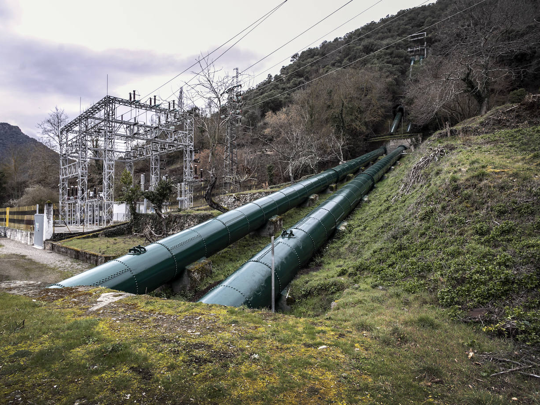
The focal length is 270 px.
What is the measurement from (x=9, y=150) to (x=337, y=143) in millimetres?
51312

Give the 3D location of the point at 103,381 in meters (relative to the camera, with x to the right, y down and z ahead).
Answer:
(-1.50, 1.61, 2.40)

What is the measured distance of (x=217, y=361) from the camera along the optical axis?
9.55ft

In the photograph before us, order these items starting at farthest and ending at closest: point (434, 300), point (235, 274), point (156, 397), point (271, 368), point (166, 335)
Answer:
point (235, 274), point (434, 300), point (166, 335), point (271, 368), point (156, 397)

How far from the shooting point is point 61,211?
25057 mm

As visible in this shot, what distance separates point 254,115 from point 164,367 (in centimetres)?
4482

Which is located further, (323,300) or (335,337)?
(323,300)

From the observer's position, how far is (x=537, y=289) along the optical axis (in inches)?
174

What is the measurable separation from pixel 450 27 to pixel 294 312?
26414mm

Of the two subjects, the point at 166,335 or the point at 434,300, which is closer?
the point at 166,335

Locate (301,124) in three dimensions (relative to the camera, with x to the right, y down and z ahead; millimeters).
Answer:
(3286, -8074, 27746)

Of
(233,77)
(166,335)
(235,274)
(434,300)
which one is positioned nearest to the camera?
(166,335)

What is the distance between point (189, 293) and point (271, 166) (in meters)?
19.1

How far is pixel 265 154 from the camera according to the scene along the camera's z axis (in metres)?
31.5

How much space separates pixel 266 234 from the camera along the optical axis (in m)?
12.0

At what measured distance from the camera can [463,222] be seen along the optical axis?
6.89 meters

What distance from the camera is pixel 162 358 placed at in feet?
9.39

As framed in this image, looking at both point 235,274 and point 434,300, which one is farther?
point 235,274

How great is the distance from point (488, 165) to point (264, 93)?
137 ft

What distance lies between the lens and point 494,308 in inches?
176

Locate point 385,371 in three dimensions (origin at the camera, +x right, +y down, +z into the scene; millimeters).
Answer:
(1300, 1904, 3036)

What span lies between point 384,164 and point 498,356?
783 inches

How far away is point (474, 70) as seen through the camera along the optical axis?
17146 millimetres
